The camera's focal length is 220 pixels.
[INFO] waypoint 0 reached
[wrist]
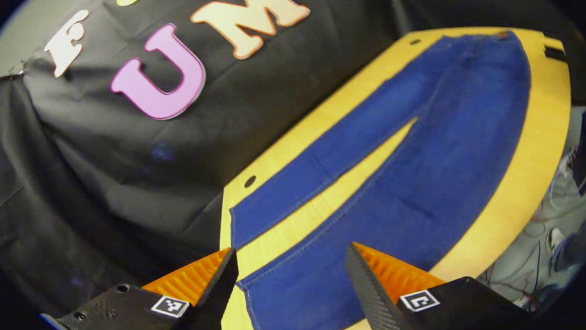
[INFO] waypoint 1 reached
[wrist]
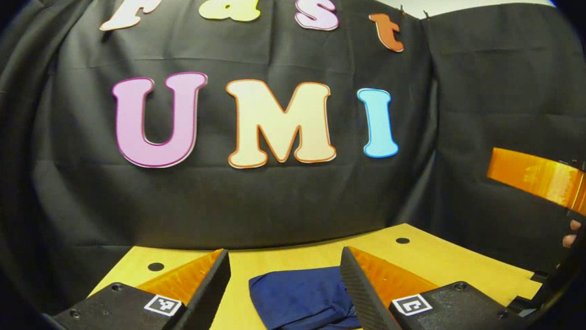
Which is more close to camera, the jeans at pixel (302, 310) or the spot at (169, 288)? spot at (169, 288)
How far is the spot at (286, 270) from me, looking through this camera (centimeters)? 56.5
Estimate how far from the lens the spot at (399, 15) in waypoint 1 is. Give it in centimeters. 78.3
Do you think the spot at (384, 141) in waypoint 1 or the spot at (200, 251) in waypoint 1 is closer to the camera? spot at (200, 251) in waypoint 1
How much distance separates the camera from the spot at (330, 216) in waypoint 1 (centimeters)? 74.9
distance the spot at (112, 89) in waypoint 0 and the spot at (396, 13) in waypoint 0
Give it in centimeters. 125.7
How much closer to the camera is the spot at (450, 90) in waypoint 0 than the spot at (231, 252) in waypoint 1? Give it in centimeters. 31.2
